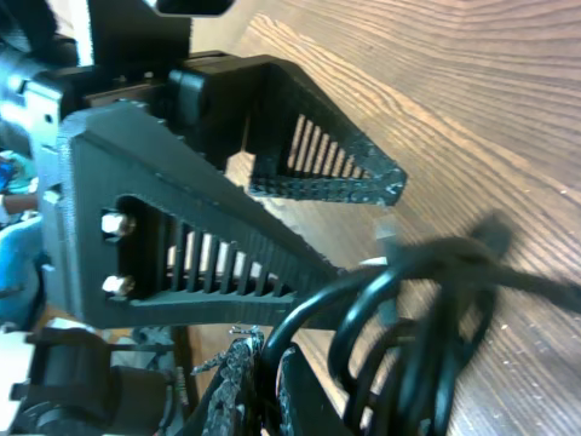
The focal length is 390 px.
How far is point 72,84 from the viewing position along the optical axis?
0.340 ft

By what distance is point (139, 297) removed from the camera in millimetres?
112

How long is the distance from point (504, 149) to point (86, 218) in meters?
0.27

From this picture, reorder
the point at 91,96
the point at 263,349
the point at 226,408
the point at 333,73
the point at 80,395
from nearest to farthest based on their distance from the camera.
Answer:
1. the point at 226,408
2. the point at 263,349
3. the point at 91,96
4. the point at 80,395
5. the point at 333,73

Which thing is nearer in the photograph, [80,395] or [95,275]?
[95,275]

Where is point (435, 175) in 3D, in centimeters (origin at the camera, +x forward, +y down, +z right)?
(30.9, -3.3, 11.2)

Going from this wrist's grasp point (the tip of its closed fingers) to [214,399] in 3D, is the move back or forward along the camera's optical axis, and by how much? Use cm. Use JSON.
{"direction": "back", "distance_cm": 3.1}

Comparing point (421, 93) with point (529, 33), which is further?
point (421, 93)

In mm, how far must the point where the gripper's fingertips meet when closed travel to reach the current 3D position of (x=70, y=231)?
60

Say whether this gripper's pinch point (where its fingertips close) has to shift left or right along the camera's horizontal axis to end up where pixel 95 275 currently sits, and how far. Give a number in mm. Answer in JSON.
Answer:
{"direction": "left", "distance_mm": 48}

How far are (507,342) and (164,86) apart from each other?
0.737 ft

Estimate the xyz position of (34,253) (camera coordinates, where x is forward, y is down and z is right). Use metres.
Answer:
(1.623, 0.152, -1.088)

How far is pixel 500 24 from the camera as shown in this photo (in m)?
0.32

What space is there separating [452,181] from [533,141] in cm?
5.6

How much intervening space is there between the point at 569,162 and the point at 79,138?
26.7 centimetres

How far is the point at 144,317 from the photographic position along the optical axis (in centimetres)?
11.0

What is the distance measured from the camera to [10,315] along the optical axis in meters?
1.53

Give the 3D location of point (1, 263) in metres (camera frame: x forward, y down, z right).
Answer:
(1.544, 0.184, -1.173)

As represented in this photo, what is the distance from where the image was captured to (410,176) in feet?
1.06

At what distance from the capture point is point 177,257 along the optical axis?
0.367 ft

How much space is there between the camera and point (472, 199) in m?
0.28

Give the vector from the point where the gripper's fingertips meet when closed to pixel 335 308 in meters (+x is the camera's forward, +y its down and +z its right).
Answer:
(0.002, -0.012, 0.015)

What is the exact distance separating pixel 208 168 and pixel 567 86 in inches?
10.65

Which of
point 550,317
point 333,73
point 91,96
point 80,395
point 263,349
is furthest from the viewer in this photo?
point 333,73

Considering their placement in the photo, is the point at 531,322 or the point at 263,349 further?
the point at 531,322

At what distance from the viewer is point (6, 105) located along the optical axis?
5.50 inches

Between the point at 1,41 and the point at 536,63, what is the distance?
32.0cm
